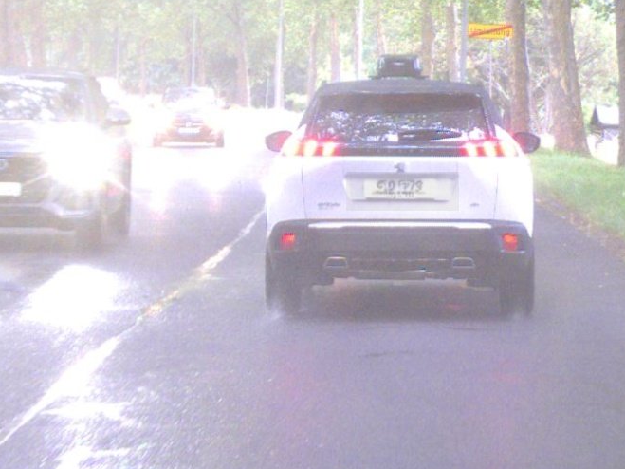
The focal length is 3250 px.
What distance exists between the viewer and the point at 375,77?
20.7m

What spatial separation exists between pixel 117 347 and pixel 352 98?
3222 mm

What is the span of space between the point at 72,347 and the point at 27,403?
2.94 m

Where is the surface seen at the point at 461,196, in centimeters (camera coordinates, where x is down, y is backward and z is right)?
(-23, -2022, 93)

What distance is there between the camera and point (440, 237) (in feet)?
66.1

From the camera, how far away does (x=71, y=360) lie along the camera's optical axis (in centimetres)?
1708

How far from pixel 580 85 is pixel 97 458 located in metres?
59.4

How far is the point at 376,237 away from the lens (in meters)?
20.2

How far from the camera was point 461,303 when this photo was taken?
70.7 feet

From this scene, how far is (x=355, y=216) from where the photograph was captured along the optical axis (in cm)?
2024

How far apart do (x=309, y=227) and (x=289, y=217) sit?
6.2 inches

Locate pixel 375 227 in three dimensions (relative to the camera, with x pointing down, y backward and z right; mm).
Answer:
(-46, -20185, 387)

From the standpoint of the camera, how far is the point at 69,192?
29572 millimetres

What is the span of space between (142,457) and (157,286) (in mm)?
10442

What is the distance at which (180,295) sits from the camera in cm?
2238

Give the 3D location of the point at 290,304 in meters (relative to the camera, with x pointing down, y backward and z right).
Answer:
(0.43, -20.42, -0.13)

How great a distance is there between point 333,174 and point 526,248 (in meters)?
1.29

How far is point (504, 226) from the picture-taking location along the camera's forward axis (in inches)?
793
